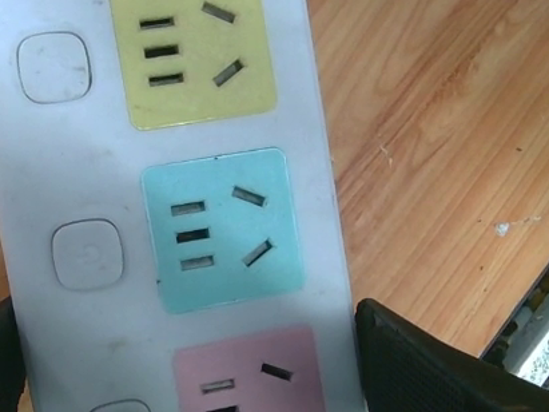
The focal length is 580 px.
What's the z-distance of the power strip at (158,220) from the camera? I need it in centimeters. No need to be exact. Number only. 13
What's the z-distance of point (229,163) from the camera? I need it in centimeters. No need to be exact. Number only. 13
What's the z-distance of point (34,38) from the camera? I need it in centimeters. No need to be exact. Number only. 12
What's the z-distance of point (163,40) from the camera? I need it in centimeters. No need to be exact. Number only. 13
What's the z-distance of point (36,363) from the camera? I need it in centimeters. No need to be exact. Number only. 12
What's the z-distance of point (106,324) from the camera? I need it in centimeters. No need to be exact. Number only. 12
